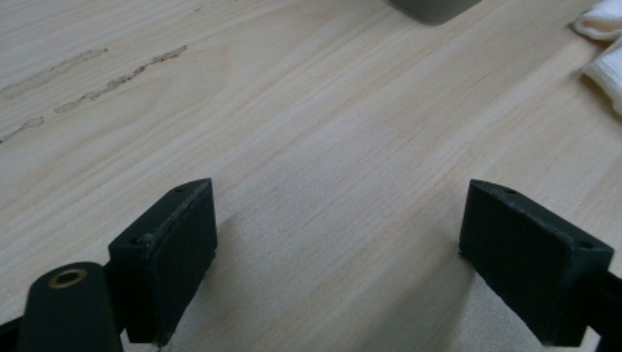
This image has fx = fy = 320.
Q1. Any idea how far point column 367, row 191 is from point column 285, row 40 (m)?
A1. 0.085 m

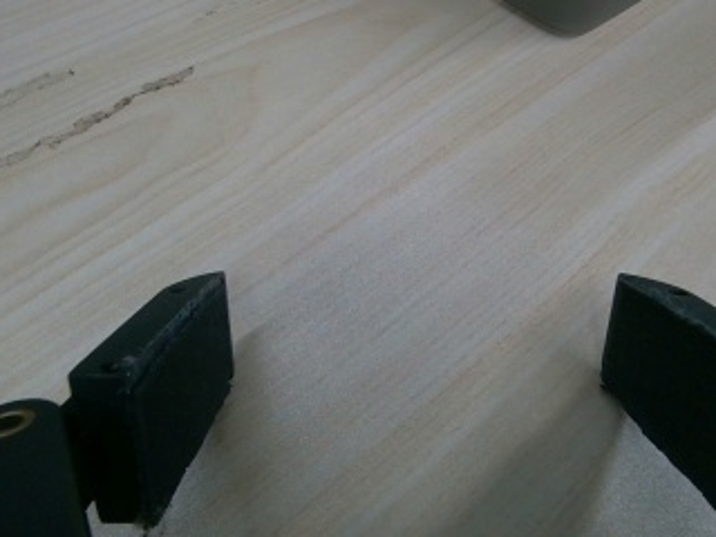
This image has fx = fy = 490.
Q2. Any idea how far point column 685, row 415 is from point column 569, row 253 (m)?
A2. 0.056 m

